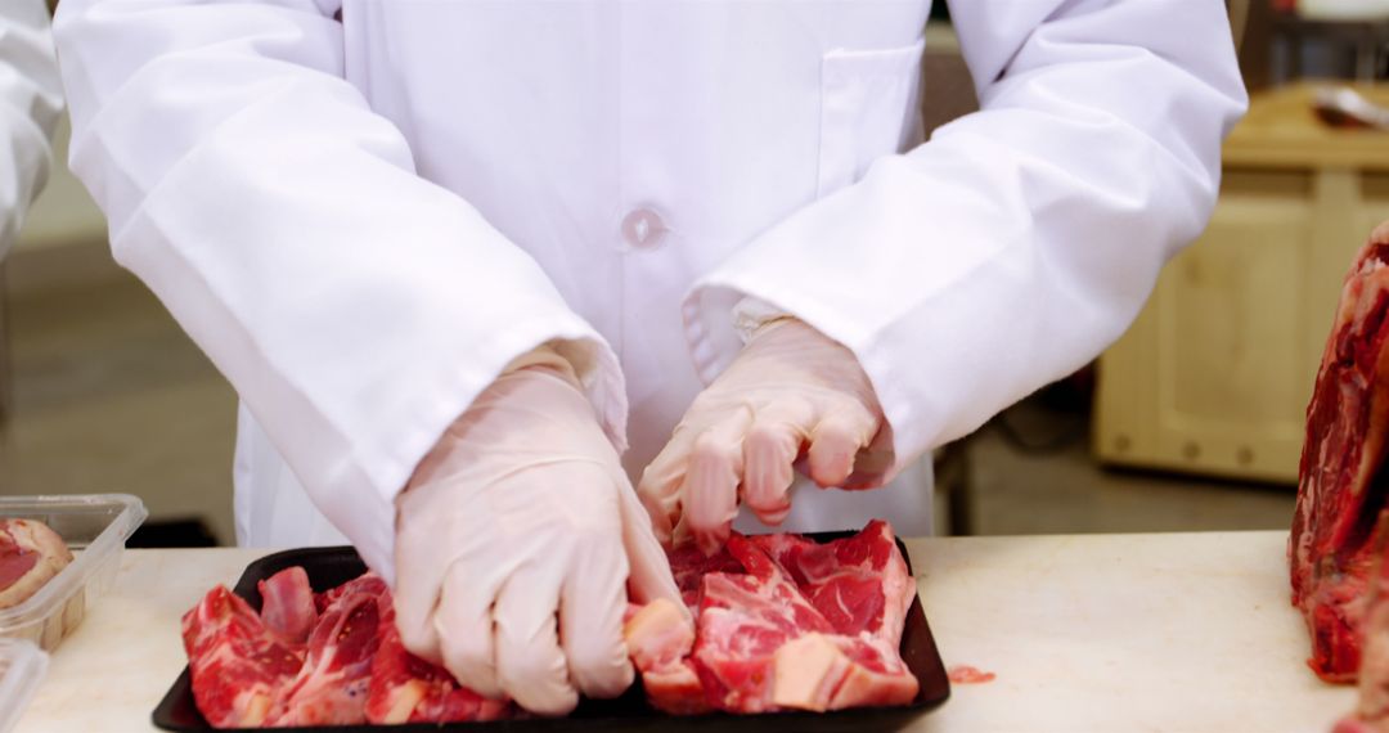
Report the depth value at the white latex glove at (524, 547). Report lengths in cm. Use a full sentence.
The range from the camera to the white latex glove at (524, 547) is 98 centimetres.

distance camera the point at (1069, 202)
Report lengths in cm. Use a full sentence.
Along the camera's viewing axis, the point at (1069, 202) is 118 centimetres out.

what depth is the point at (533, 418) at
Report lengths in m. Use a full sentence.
Measured from the camera, the point at (533, 418) is 1.03 metres away.

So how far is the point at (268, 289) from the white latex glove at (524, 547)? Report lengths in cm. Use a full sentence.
The distance of the point at (268, 289) from the white latex glove at (524, 547) is about 19 centimetres.

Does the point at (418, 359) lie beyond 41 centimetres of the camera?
Yes.

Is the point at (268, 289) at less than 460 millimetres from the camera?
No.

